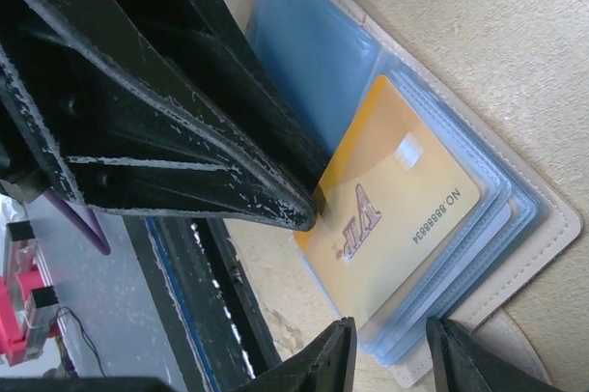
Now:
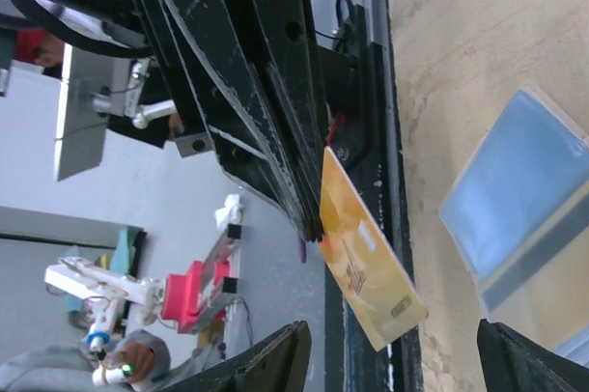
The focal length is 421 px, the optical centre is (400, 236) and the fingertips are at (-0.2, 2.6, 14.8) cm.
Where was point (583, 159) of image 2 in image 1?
[371, 57]
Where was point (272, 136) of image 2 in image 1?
out of view
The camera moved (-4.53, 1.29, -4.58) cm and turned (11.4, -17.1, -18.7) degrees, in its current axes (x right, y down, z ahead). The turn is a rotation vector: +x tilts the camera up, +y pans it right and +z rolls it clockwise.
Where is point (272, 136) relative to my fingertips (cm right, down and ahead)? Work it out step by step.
Same point in image 1: out of view, so can't triangulate
Estimated depth ≈ 16.0 cm
Right of the camera = (x − centre x) × depth ÷ focal length = (272 − 400) × 16.0 ÷ 421 = -4.9 cm
Down from the camera = (y − centre y) × depth ÷ focal length = (136 − 236) × 16.0 ÷ 421 = -3.8 cm
From the fingertips = (right, down, depth) − fingertips = (-4.9, -3.8, 16.0) − (-0.2, 2.6, 14.8) = (-4.7, -6.4, 1.2) cm
Between the fingers? no
